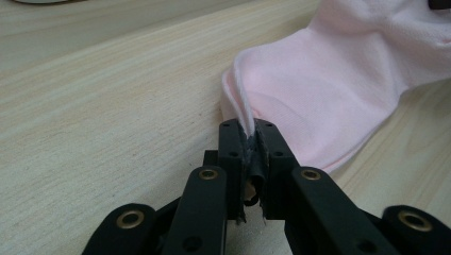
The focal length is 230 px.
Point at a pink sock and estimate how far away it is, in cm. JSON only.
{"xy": [320, 82], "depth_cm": 14.1}
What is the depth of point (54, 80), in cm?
11.7
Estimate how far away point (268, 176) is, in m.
0.07
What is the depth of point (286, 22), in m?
0.19
